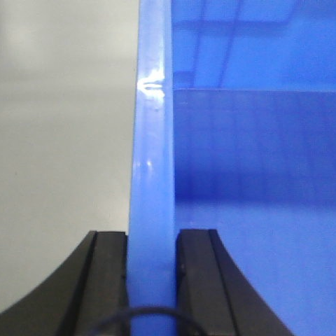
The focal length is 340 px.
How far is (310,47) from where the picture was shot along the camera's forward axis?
315 millimetres

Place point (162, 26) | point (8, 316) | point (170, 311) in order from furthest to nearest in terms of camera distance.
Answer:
point (162, 26), point (170, 311), point (8, 316)

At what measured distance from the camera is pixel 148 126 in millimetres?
107

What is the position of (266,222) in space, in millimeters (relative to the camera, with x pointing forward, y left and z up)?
(275, -76, -42)

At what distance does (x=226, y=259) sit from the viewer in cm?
9.7

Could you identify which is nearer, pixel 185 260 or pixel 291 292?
pixel 185 260

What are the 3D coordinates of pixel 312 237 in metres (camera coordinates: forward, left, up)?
(0.267, -0.107, -0.051)

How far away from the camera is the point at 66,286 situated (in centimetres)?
7.9

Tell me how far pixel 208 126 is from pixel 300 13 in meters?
0.121

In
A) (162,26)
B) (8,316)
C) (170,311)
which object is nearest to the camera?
(8,316)

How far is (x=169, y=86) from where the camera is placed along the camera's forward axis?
121 millimetres

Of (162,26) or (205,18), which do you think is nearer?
(162,26)

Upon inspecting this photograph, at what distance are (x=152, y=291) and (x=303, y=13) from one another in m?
0.285

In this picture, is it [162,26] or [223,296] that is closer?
[223,296]

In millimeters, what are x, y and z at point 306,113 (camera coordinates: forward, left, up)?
(320, -125, 49)

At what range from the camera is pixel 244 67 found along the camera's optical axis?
305mm

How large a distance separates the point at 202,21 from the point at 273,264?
20.6 cm

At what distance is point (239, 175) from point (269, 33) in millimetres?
119

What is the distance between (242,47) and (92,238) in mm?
235

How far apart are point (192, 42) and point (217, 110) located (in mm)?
65

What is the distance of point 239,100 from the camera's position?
1.057 ft

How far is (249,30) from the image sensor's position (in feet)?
0.921

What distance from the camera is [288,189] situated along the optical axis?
0.290m
